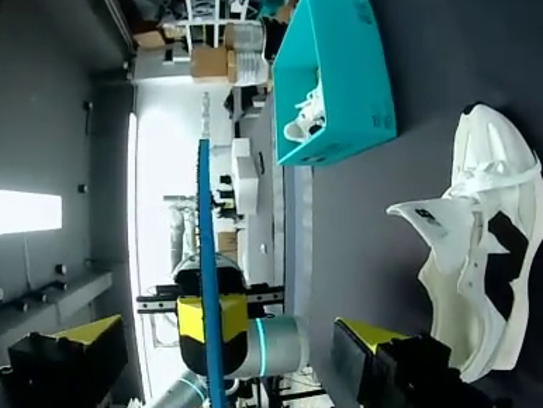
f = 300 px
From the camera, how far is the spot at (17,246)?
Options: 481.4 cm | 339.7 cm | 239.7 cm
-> 239.7 cm
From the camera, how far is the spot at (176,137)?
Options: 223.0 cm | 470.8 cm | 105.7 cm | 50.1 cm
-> 470.8 cm
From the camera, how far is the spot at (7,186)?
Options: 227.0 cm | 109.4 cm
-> 227.0 cm
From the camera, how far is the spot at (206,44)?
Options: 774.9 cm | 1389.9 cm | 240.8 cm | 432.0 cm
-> 432.0 cm
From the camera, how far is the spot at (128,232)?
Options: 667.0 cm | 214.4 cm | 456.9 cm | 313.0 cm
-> 456.9 cm
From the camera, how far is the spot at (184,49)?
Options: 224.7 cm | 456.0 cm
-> 456.0 cm
